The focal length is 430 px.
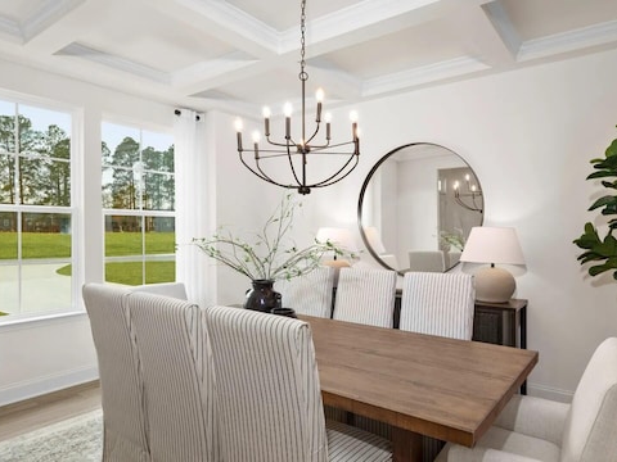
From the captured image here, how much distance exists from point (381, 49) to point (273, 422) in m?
2.77

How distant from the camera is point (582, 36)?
2.81m

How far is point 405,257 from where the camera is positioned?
3919mm

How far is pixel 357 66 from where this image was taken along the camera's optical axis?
358cm

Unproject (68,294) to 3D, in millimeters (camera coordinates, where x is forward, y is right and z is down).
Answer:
(3801, -2019, 539)

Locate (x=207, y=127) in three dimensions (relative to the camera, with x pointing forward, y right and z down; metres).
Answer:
(4.59, -1.04, -1.08)

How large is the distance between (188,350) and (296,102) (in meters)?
3.33

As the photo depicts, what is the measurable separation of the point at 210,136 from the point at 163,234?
43.7 inches

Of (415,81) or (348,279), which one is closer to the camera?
(348,279)

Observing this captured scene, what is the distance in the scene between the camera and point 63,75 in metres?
3.63

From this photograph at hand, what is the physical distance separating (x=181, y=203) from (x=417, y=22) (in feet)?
9.37

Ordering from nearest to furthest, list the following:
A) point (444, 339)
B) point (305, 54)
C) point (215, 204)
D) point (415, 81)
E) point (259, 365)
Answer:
point (259, 365), point (444, 339), point (305, 54), point (415, 81), point (215, 204)

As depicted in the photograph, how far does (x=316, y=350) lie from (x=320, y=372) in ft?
0.96

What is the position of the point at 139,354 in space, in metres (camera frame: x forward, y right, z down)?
(1.93, -0.73, 0.54)

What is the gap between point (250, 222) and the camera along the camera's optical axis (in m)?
4.91

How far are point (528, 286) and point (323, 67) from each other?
2.39 meters

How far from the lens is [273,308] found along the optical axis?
2439 millimetres

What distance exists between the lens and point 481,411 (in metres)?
1.36

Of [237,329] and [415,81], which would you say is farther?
[415,81]

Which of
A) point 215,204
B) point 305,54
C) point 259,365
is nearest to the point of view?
point 259,365

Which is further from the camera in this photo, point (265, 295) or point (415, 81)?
point (415, 81)

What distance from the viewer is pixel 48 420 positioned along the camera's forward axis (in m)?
3.08

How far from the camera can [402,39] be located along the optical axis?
9.90 ft
